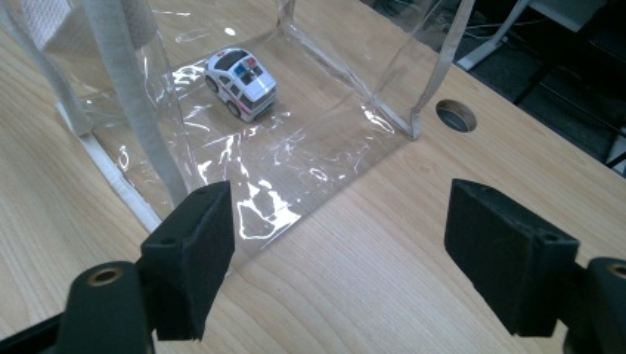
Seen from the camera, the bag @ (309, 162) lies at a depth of 282 millimeters.
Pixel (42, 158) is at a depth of 238 millimeters.
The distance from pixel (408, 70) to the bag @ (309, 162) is 192 millimeters.
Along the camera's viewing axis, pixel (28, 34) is 188 millimeters out.
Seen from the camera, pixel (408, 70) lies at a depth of 382 millimeters.
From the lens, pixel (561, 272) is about 64 millimeters away.
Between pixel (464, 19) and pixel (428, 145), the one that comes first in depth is pixel (464, 19).
